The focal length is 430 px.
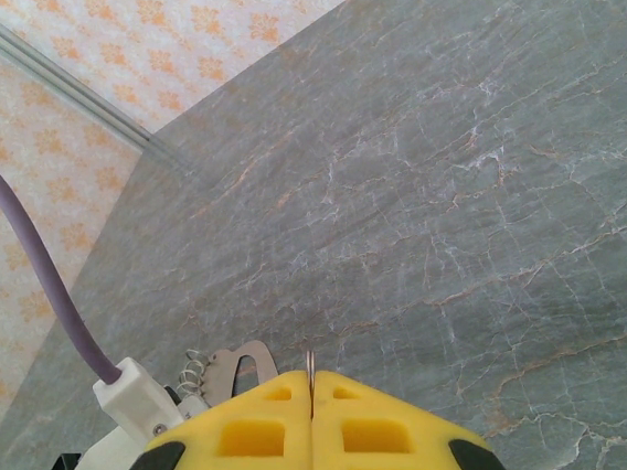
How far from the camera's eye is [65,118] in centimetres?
85.0

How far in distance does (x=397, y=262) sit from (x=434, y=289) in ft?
0.122

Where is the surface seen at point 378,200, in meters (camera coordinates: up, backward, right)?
(0.027, -0.335, 0.050)

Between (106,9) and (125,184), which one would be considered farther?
(125,184)

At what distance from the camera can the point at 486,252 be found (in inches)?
9.81

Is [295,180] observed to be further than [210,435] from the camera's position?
Yes

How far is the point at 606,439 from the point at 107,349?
521 millimetres

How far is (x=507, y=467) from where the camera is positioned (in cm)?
18.9

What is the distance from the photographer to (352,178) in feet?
1.219

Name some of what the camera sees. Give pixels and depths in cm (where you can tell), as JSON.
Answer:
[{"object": "plate", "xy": [245, 360], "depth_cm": 34.4}, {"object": "key", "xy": [310, 361]}]

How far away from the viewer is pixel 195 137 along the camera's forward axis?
0.726 metres

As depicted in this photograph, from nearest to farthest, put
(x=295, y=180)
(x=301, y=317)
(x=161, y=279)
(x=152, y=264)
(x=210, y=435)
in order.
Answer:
1. (x=210, y=435)
2. (x=301, y=317)
3. (x=295, y=180)
4. (x=161, y=279)
5. (x=152, y=264)

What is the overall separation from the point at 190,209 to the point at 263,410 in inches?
21.04

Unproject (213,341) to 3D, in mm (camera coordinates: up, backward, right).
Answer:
(-96, -388, -90)

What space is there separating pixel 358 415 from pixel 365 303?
0.221m

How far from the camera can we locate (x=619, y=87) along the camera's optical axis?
0.244 m

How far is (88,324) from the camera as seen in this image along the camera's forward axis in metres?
0.617

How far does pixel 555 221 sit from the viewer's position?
231 mm
